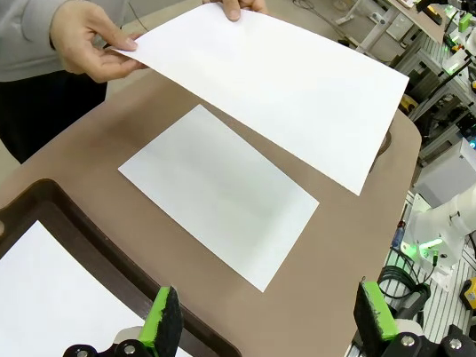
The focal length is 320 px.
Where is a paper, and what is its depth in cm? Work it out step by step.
Pixel: (241, 207)
Edges: (157, 136), (290, 248)
Apparent size = √((290 - 157)² + (248 - 136)²) = 174 px
True size ≈ 29.4 cm
Distance from the camera = focal length · true size / apparent size = 320 · 29.4 / 174 = 54.1 cm
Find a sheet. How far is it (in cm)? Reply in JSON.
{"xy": [308, 92], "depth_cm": 33.2}
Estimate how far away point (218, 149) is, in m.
0.563
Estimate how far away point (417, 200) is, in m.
0.951
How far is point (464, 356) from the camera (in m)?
0.078
